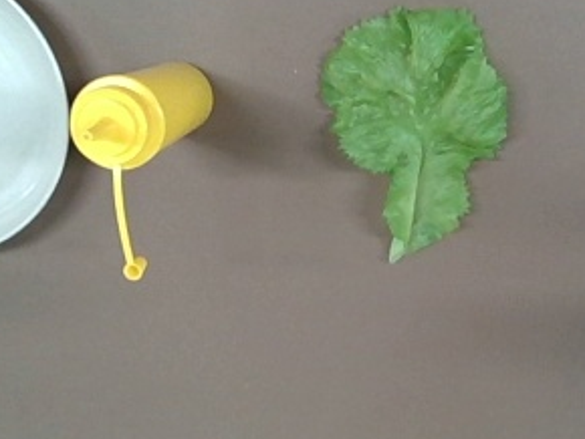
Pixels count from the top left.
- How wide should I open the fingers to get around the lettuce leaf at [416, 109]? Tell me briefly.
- Looks like 11.1 centimetres.
